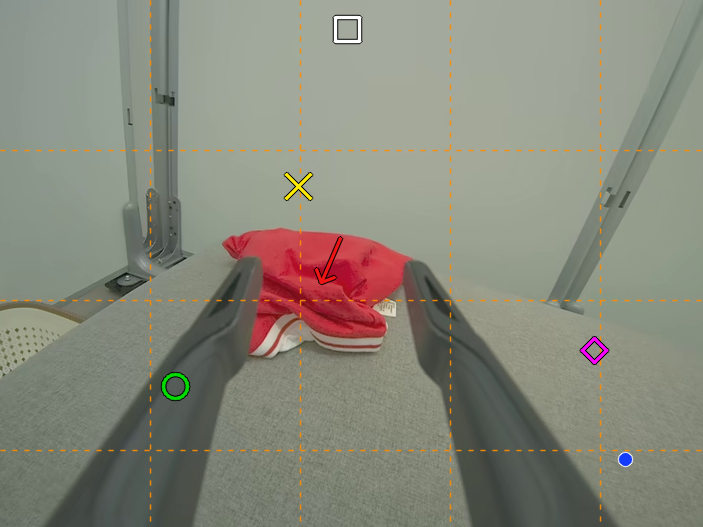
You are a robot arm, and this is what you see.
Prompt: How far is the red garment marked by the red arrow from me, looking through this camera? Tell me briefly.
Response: Roughly 303 millimeters.

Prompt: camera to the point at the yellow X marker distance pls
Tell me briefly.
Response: 818 millimeters or so.

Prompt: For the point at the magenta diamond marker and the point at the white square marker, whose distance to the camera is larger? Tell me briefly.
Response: The point at the white square marker is farther.

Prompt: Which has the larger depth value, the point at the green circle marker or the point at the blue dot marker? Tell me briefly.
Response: The point at the blue dot marker, by depth.

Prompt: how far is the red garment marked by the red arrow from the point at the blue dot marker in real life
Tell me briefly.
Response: I get 264 millimeters.

